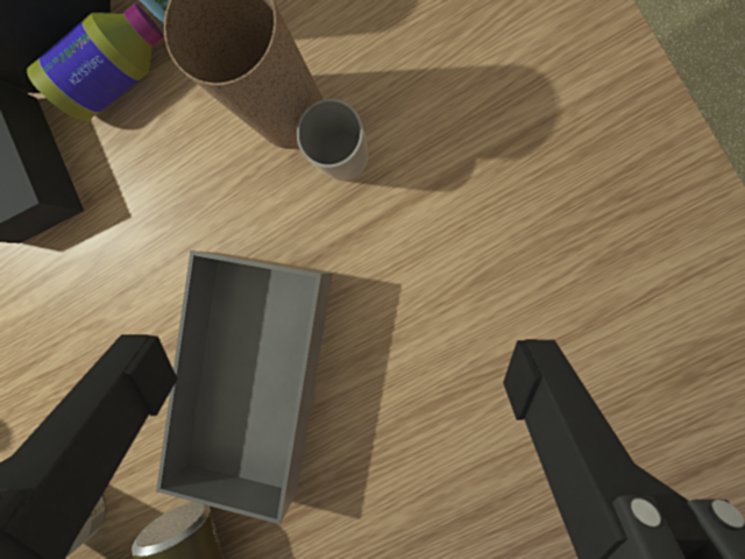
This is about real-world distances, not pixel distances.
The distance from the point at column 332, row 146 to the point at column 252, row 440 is 12 inches.
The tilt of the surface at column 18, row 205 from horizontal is 1 degree.
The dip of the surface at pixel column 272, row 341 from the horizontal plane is 0 degrees.
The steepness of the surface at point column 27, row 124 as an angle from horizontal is 90 degrees.
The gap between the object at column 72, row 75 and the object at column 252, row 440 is 7 inches.
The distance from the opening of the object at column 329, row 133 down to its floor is 2 inches.
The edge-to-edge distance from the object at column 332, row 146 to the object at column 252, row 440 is 3 inches.
